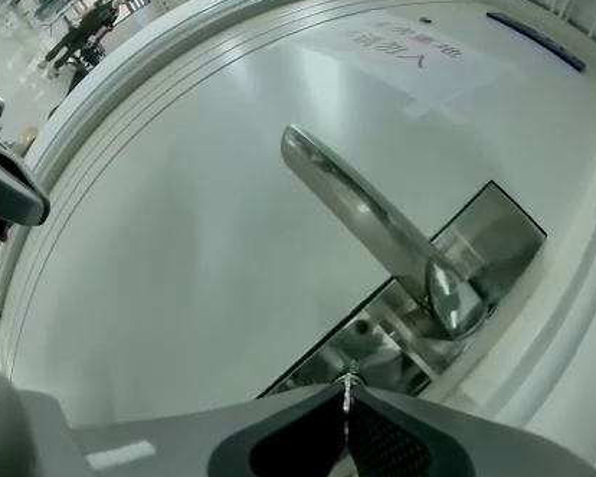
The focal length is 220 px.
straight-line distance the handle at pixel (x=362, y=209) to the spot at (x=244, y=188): 14.5 cm
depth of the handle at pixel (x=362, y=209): 9.4 cm
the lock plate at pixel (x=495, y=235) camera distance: 12.6 cm
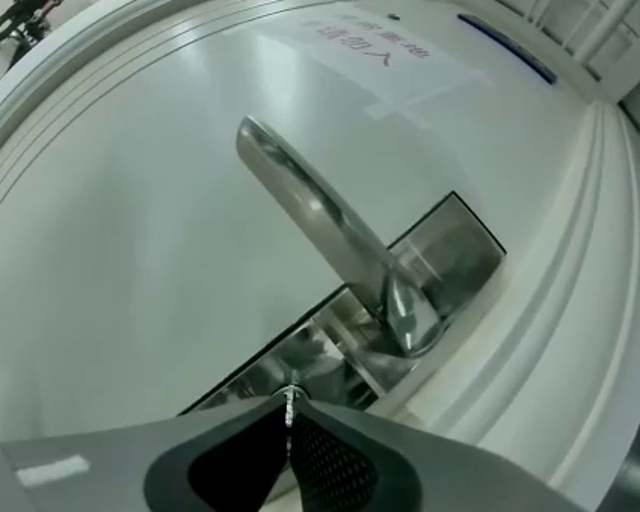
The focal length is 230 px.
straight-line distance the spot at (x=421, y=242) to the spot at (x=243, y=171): 15.3 cm
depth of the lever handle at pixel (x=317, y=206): 9.7 cm
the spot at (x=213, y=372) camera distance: 12.8 cm
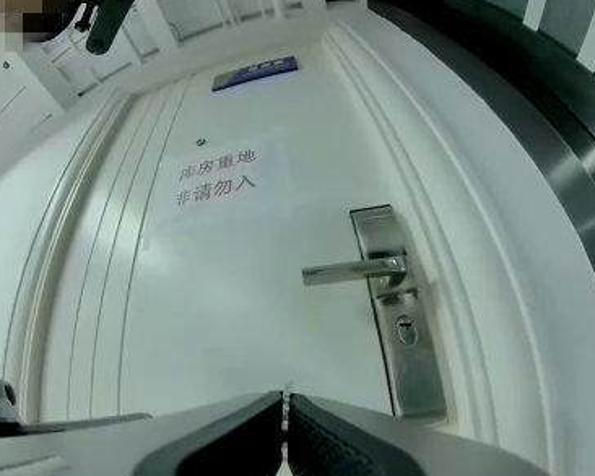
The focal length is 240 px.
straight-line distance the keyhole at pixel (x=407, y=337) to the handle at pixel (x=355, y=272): 11.6 cm
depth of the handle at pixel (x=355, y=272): 29.1 cm
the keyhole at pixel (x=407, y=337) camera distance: 29.0 cm
